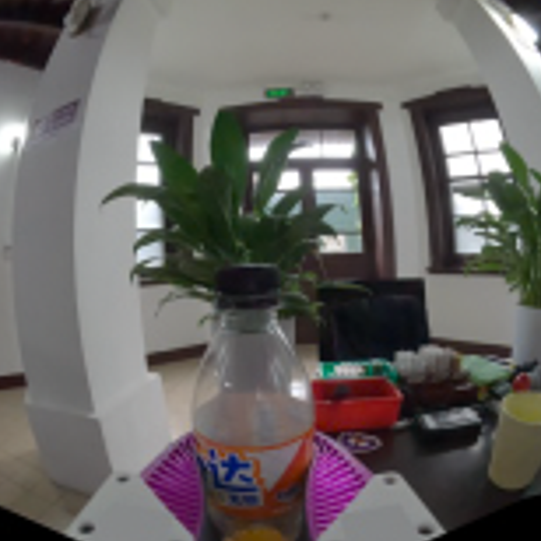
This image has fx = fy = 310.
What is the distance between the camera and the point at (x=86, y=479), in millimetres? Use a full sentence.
The range from the camera to the point at (x=86, y=479) is 969mm.

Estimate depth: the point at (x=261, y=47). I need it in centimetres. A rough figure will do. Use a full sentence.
From the lens, the point at (x=261, y=47) is about 265cm away.

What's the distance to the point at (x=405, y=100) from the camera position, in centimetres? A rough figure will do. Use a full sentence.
The point at (x=405, y=100) has a depth from the camera of 333cm.

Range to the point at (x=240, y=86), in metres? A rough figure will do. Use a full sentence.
The point at (x=240, y=86) appears at a camera distance of 3.48m.

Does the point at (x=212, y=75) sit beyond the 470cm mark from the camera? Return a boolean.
false

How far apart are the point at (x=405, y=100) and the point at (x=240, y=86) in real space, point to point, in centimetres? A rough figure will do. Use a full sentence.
As the crow flies, the point at (x=405, y=100) to the point at (x=240, y=86) is 217cm.

